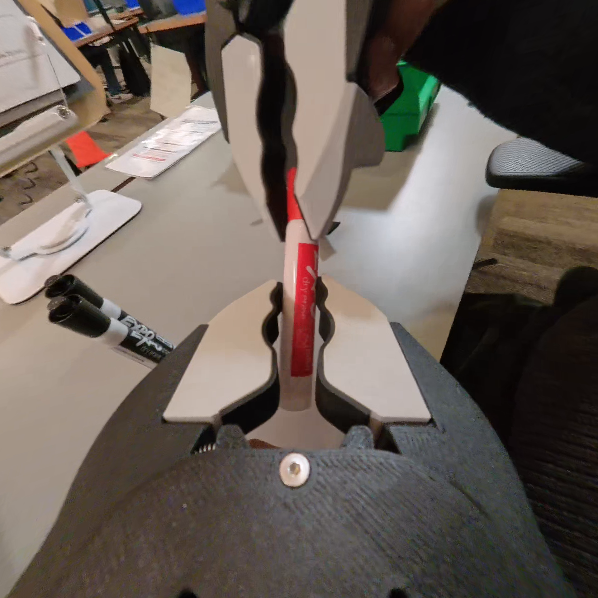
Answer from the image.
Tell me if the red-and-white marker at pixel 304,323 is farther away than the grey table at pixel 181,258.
no
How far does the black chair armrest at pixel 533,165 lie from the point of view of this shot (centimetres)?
23.5 centimetres
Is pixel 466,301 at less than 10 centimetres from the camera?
no
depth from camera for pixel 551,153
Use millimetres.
238 millimetres
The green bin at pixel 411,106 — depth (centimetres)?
31.2 centimetres
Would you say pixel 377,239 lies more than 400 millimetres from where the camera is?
no
